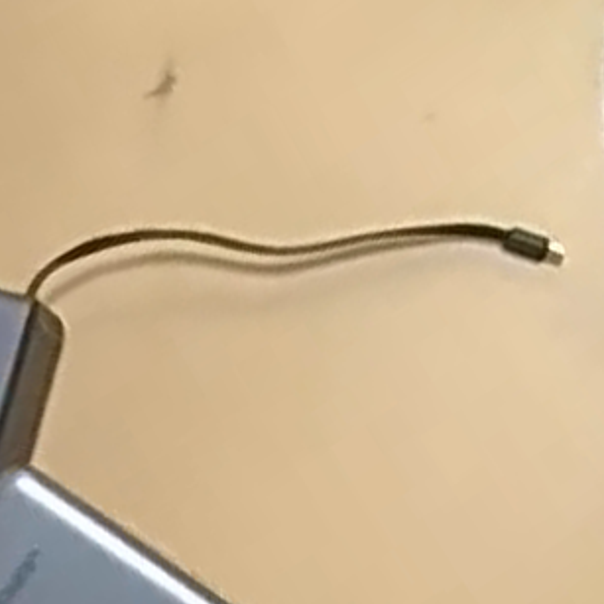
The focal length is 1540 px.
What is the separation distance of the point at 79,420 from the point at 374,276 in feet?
0.44

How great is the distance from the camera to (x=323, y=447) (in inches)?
25.35

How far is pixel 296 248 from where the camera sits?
63.0cm

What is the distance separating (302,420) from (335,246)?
2.92 inches

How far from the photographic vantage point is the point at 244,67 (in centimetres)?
65.7

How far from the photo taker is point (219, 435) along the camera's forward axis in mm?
647

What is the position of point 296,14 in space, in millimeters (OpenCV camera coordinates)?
(-2, -122, 658)

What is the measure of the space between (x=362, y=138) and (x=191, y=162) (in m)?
0.07

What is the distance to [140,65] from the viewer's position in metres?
0.66

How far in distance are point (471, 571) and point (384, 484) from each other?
5.1 cm

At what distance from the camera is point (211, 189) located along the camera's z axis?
2.089ft

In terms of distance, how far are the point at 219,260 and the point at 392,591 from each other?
6.14 inches

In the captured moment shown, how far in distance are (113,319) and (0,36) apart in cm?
13.5

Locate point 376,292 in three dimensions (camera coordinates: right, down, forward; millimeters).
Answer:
(31, -4, 632)

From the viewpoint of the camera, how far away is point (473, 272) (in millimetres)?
628

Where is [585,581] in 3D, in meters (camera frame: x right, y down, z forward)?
(0.116, 0.115, 0.620)

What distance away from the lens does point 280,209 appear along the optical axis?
633 mm

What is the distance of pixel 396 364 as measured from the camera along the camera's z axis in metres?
0.64
